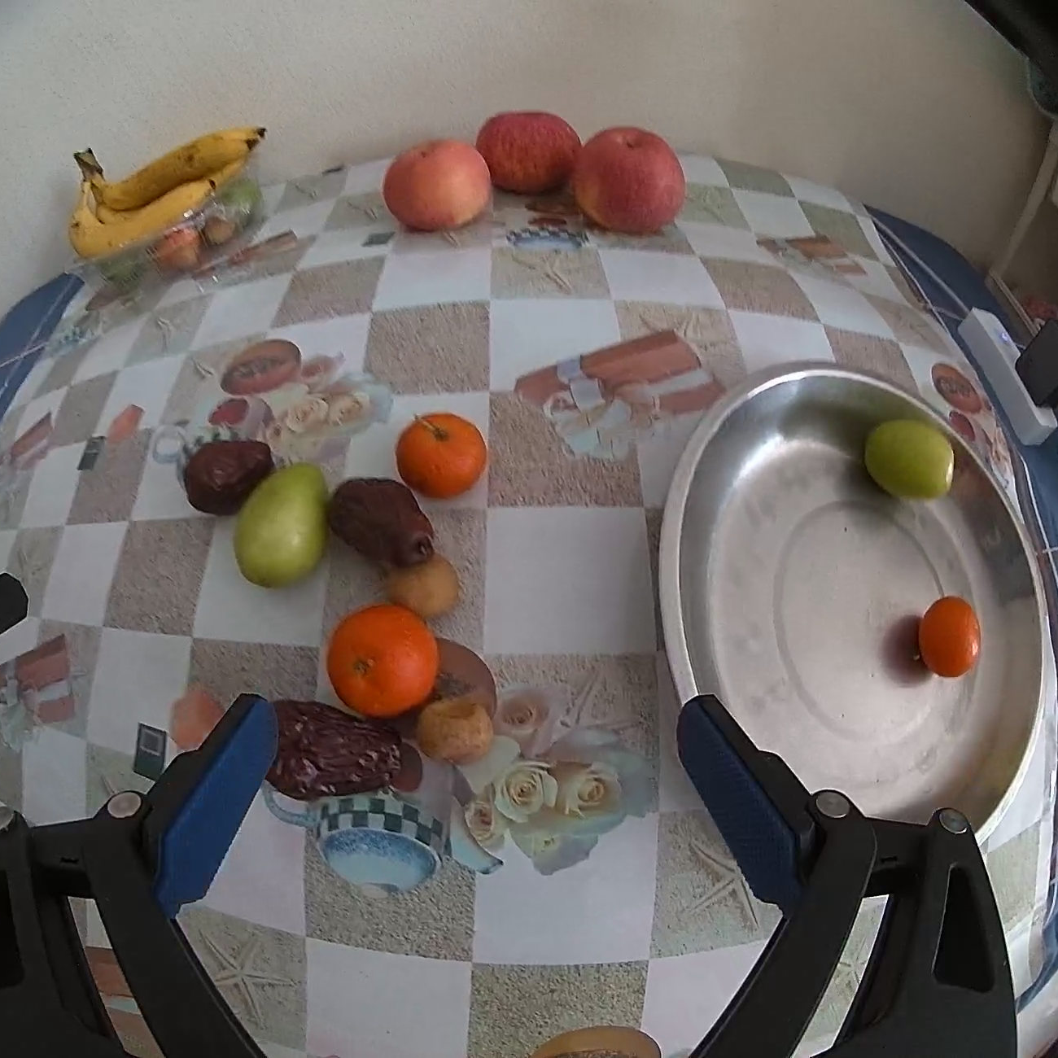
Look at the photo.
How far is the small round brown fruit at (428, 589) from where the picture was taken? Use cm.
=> 17.5 centimetres
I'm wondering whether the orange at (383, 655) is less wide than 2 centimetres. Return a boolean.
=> false
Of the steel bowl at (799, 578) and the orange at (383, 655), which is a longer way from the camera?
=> the steel bowl
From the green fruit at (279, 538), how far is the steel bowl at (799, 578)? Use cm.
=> 21.1 centimetres
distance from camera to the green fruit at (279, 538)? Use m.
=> 0.176 metres
